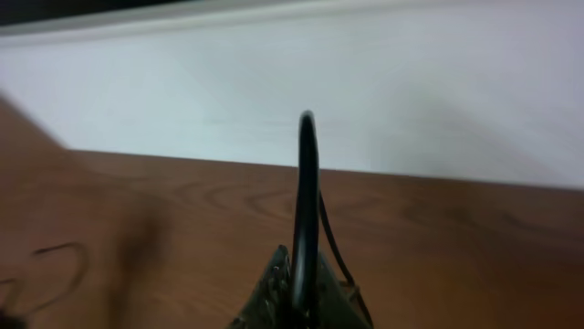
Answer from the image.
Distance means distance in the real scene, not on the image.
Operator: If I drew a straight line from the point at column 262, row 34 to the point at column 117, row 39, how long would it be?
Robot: ~28.2cm
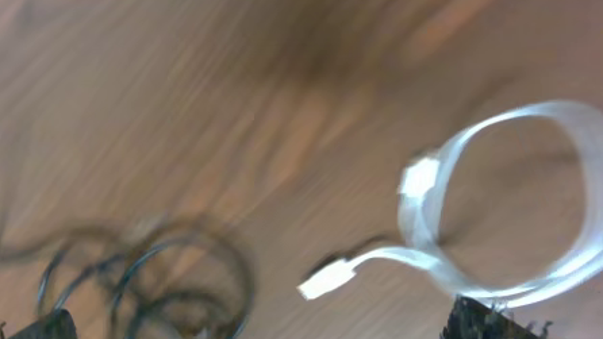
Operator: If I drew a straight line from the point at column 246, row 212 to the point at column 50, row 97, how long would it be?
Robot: ~20.1cm
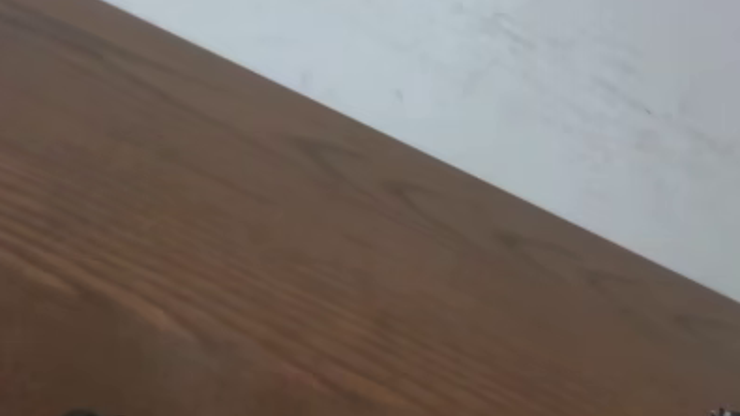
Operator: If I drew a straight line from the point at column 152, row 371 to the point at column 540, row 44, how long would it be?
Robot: ~44.4cm
